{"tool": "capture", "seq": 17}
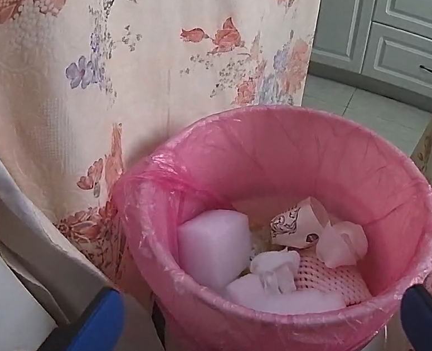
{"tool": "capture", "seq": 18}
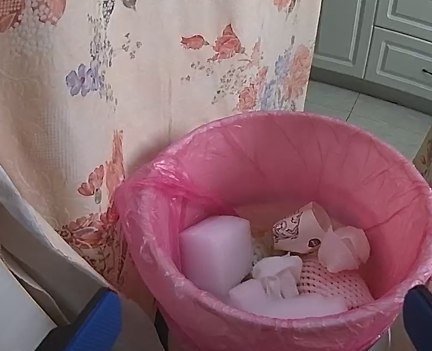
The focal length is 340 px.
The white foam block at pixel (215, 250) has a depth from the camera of 32.1 centimetres.
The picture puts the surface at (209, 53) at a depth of 37.3 centimetres.
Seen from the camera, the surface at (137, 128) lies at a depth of 31.8 centimetres.
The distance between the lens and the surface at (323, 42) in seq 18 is 172.2 centimetres.
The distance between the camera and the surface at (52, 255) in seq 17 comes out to 20.9 centimetres.
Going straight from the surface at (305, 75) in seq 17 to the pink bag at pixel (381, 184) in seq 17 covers 44.4 centimetres.
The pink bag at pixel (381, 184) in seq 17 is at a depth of 31.0 centimetres.
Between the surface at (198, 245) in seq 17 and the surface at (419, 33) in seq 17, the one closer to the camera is the surface at (198, 245) in seq 17.
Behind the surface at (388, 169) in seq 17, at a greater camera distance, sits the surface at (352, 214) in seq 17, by 6.9 centimetres.
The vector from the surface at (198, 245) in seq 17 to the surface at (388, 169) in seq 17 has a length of 19.6 centimetres.
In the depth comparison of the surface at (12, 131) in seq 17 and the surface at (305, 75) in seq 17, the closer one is the surface at (12, 131) in seq 17.
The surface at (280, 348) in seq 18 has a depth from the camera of 18.1 centimetres.
